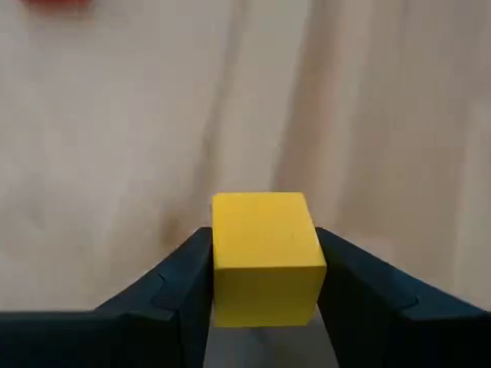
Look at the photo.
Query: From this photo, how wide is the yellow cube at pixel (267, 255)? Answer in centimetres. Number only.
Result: 2.9
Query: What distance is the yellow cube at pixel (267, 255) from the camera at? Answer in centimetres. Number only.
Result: 8.7
